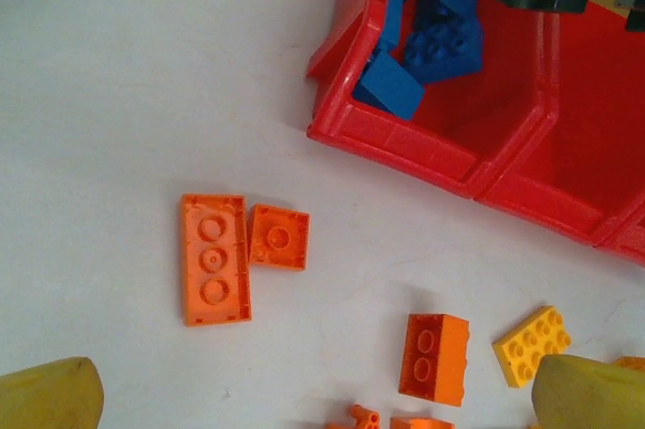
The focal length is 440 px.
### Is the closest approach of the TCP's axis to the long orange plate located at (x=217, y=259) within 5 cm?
no

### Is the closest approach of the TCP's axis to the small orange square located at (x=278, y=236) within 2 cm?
no

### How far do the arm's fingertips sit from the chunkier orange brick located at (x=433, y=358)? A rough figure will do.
Around 17 cm, I'd say.

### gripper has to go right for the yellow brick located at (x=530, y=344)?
yes

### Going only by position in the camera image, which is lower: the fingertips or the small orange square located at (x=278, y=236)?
The fingertips are lower in the camera image.

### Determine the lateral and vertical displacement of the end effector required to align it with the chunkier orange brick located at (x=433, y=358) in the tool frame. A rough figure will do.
Shift 7 cm right and 10 cm down.

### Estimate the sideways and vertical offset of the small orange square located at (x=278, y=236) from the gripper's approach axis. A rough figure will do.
You'd move 2 cm left and 4 cm down.

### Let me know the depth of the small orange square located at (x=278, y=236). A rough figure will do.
24 cm or so.

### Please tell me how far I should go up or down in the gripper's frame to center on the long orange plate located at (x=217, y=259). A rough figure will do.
It's 4 cm down.

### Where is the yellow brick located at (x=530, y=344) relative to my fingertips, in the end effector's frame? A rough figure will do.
Move 15 cm right, 13 cm down and 16 cm forward.

